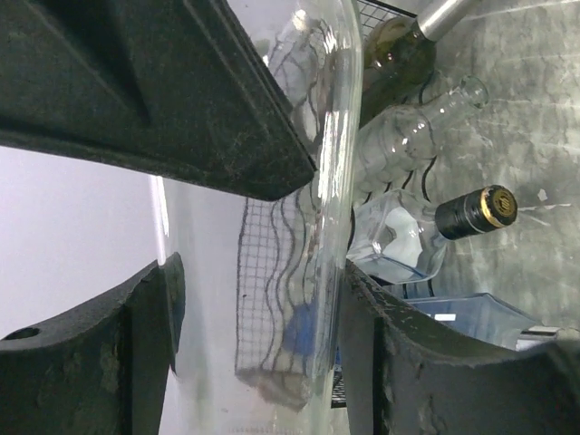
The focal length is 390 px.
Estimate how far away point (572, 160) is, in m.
0.27
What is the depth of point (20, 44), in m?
0.07
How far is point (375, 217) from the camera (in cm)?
33.9
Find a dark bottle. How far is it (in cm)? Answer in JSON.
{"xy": [398, 52], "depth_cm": 37.4}
